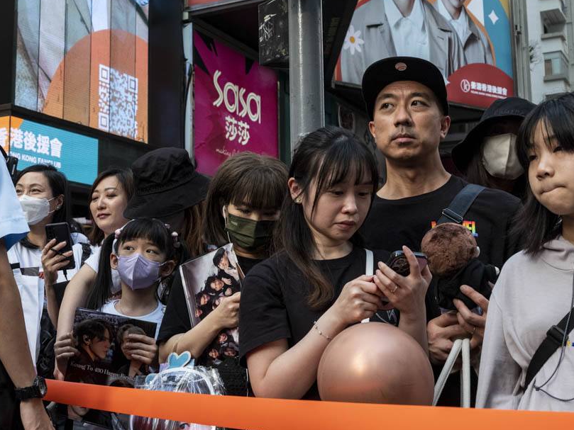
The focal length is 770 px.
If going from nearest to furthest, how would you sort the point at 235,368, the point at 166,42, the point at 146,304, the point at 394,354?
the point at 394,354 → the point at 235,368 → the point at 146,304 → the point at 166,42

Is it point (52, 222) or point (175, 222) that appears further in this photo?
point (52, 222)

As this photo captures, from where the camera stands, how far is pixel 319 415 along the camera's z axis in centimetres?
228

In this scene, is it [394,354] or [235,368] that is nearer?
[394,354]

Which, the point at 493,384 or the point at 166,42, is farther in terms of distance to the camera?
the point at 166,42

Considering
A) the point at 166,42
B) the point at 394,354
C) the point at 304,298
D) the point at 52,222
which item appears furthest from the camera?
the point at 166,42

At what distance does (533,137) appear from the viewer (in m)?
2.44

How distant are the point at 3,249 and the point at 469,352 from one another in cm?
168

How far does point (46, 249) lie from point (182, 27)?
32.5ft

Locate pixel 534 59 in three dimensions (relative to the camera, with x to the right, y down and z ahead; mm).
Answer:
(10984, -6929, 34932)

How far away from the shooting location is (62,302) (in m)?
4.48

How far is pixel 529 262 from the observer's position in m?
2.41

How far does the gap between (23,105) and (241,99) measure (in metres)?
4.89

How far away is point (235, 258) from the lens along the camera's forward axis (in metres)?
3.38

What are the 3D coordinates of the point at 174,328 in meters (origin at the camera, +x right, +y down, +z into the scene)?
(-0.50, 0.51, 3.41)

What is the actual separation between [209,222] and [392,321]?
1270 millimetres

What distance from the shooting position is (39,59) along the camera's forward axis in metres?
11.6

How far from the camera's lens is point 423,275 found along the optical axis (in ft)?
8.19

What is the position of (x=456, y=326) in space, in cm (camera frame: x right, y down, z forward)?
(58, 38, 265)

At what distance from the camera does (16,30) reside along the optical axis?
11.2 meters

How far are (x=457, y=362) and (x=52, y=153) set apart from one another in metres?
9.78

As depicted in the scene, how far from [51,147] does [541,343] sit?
1021 centimetres

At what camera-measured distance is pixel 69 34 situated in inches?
480
